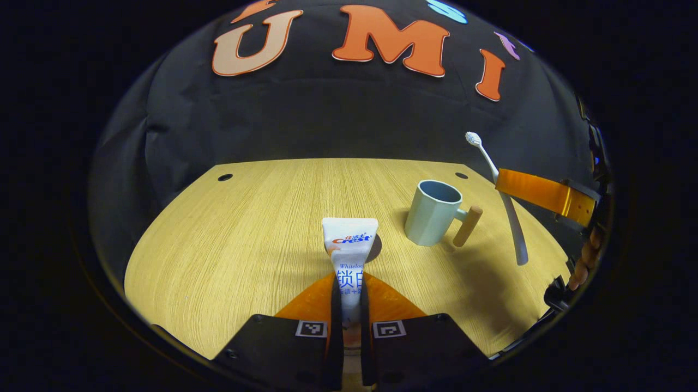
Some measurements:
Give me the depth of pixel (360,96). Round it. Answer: 39 cm.
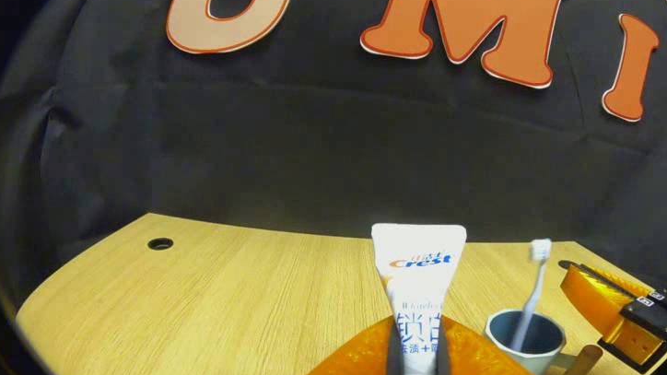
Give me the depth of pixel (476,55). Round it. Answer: 42 cm.
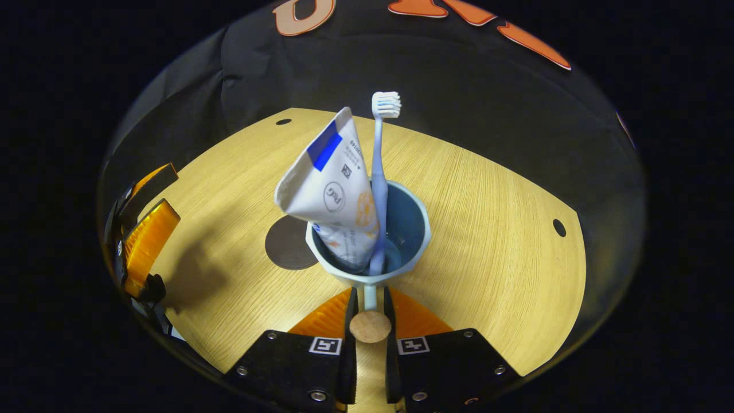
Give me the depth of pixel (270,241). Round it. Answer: 20 cm.
